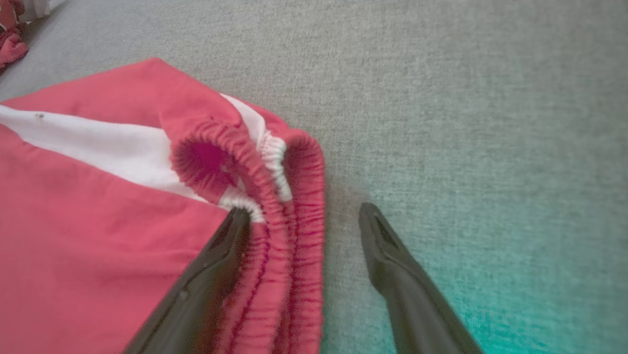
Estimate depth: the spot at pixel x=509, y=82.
10.0 cm
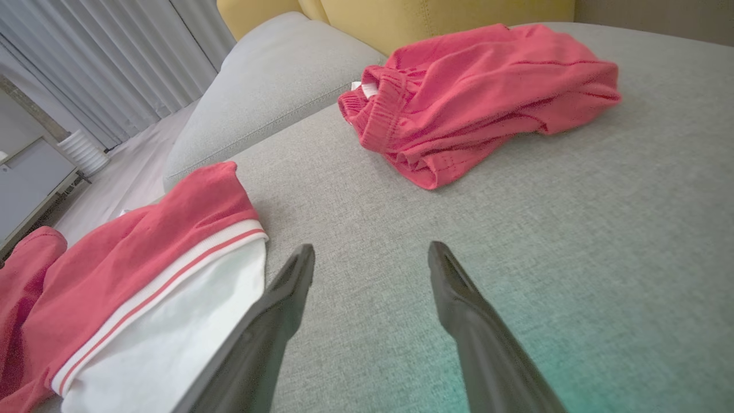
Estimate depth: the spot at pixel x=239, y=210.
19.9 cm
